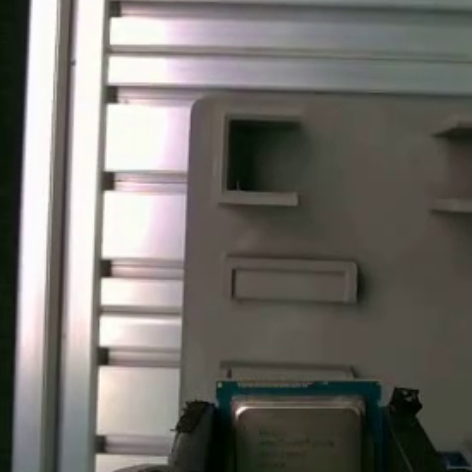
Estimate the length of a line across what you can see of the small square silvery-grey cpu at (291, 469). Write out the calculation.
Physical span ≈ 2.8 cm
Edges: (236, 469), (363, 469)
Span in pixels = 363 − 236 = 127 px
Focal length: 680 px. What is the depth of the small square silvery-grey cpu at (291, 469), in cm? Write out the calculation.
Distance = focal length × physical span / span in pixels = 680 × 2.8 / 127 = 15.0 cm
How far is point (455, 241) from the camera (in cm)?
30.4
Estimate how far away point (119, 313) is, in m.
0.313
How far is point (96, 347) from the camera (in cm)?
31.2
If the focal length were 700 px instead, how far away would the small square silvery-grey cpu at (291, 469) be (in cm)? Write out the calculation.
Distance = focal length × physical span / span in pixels = 700 × 2.8 / 127 = 15.4 cm
